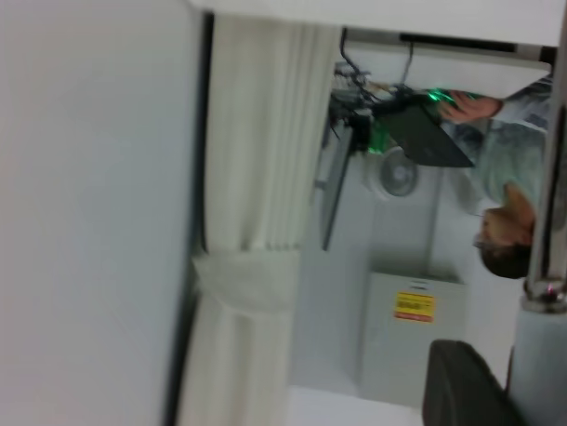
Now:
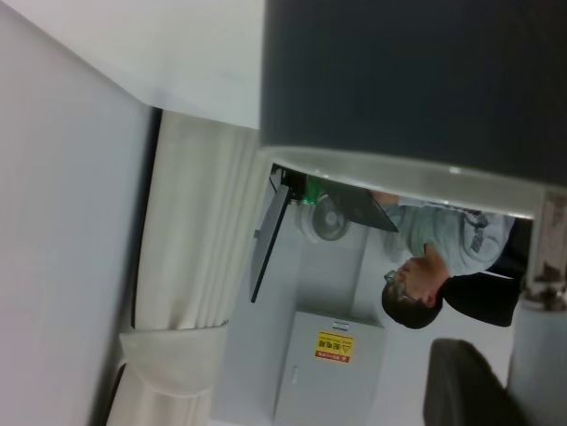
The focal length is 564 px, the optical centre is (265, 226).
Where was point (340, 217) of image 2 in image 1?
[409, 170]
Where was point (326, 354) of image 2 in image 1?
[407, 315]
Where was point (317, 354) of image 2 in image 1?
[397, 315]
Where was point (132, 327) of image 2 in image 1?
[204, 251]
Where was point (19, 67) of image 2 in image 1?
out of view
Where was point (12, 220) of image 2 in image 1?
[68, 91]
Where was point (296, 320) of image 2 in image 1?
[371, 281]
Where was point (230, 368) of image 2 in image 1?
[309, 335]
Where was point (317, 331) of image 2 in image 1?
[395, 292]
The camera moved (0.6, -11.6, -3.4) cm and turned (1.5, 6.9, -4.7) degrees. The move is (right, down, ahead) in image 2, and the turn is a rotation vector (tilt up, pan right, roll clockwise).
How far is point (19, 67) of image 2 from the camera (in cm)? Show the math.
Same point in image 1: out of view, so can't triangulate
Depth by eye ≈ 45.2 cm
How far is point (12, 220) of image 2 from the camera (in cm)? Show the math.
Same point in image 1: (68, 91)
Lens distortion: small
With the camera's turn undone = (68, 91) rotated by (-1.5, -6.9, 4.7) degrees = (2, 81)
Disparity in y = 81 − 220 = -139 px
Pixels from centre = 81 − 226 = -145 px
Depth = (focal length × move down − pixels from centre × move ahead) / disparity = (564 × (-11.6) − (-145) × (-3.4)) / (-139) = (-6542.4 − 493) / (-139) = -7035.4 / (-139) = 50.6 cm
